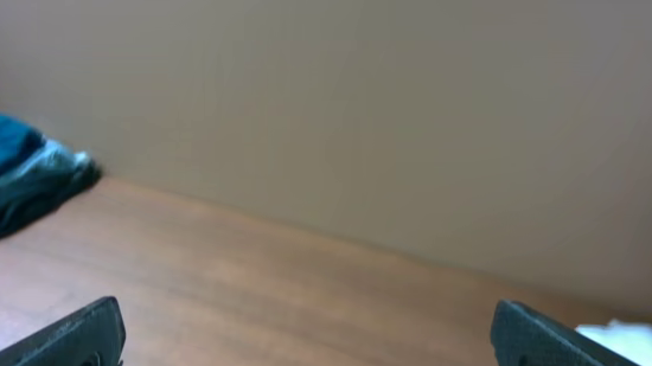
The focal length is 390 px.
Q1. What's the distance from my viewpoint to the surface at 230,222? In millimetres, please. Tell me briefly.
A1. The estimated depth of the surface at 230,222 from the camera is 685 millimetres.

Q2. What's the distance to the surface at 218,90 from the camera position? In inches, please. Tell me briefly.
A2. The surface at 218,90 lies at roughly 23.9 inches from the camera.

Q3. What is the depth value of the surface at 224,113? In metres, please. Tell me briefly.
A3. The surface at 224,113 is at a depth of 0.623 metres.

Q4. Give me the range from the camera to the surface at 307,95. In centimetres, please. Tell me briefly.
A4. The surface at 307,95 is at a depth of 57.0 centimetres.

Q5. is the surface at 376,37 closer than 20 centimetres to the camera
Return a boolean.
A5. False

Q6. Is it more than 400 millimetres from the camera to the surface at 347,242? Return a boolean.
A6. True

